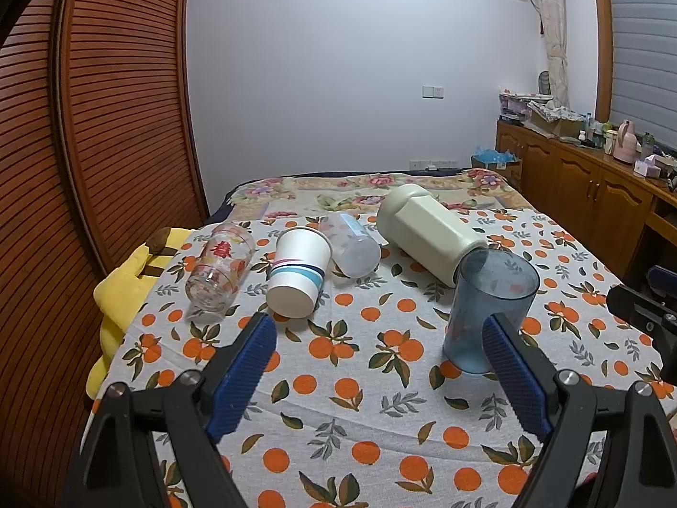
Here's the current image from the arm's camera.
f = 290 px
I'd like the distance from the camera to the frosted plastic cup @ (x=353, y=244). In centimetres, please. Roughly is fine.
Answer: Roughly 34 centimetres.
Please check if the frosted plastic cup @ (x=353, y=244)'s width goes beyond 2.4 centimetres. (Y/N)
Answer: Y.
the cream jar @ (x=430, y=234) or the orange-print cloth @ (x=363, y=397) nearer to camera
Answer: The orange-print cloth.
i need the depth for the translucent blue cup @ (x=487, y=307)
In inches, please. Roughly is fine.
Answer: Roughly 8 inches.
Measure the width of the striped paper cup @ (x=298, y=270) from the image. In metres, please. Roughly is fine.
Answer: Roughly 0.06 metres.
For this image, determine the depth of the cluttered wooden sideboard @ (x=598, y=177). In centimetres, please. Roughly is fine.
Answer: Roughly 123 centimetres.
